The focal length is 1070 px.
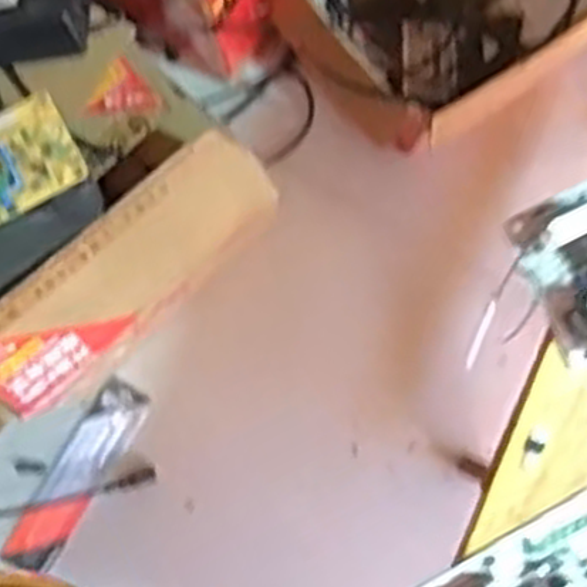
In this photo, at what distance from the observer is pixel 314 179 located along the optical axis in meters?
1.287

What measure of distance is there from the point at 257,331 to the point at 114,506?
0.831ft

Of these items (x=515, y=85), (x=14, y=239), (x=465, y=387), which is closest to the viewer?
(x=14, y=239)

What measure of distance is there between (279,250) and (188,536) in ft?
1.118

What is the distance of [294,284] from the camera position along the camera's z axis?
128.6 centimetres

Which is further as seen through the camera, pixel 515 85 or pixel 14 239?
pixel 515 85

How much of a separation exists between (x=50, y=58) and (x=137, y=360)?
1.369 ft

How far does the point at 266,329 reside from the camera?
50.45 inches

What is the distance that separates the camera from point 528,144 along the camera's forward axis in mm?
1235

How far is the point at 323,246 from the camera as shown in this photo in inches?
50.73

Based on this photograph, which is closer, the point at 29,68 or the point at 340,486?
the point at 29,68

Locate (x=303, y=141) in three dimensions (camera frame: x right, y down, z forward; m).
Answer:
(0.012, -0.184, 1.281)

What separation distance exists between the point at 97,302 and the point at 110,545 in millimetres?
394

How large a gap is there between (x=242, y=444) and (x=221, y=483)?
1.95 inches

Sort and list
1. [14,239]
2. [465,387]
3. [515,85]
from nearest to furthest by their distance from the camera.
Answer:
[14,239], [515,85], [465,387]

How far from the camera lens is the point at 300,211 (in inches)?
50.86

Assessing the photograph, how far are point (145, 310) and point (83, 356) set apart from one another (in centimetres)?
7.4

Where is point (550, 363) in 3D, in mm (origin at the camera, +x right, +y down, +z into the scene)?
(169, 45, 710)

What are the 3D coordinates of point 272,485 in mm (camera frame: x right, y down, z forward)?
(-24, 215, 1246)

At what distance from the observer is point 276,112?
4.181ft

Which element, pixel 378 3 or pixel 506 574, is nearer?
pixel 506 574

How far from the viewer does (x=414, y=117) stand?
1.103 meters

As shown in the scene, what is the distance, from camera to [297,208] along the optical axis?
1.292m
